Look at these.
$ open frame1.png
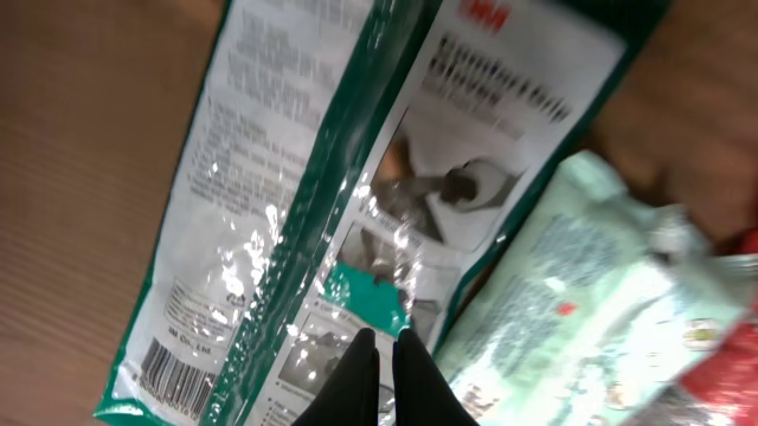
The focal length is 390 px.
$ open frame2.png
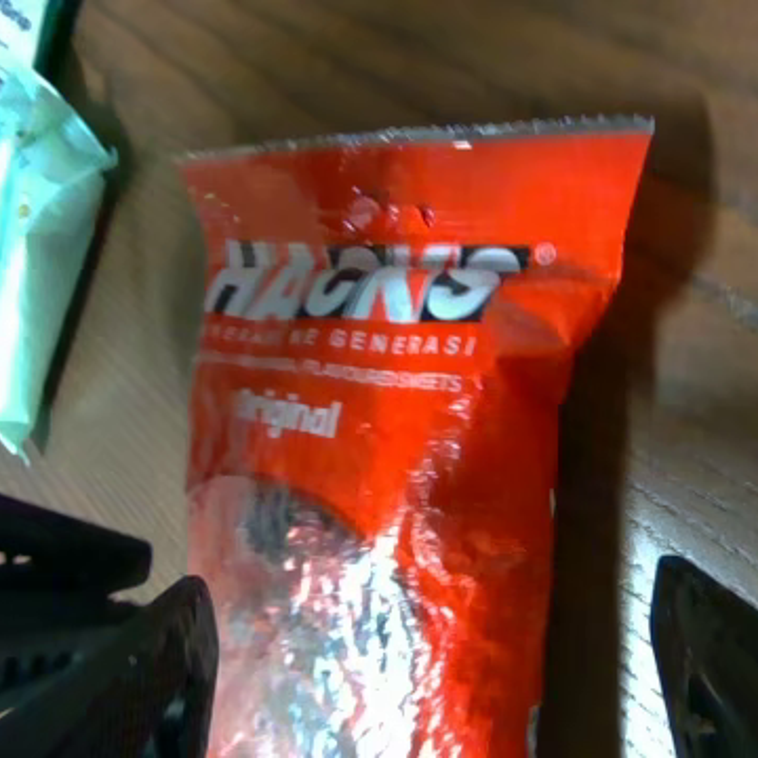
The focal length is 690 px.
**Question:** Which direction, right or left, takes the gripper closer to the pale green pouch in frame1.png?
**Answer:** Right.

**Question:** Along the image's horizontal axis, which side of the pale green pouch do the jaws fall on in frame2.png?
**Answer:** Right.

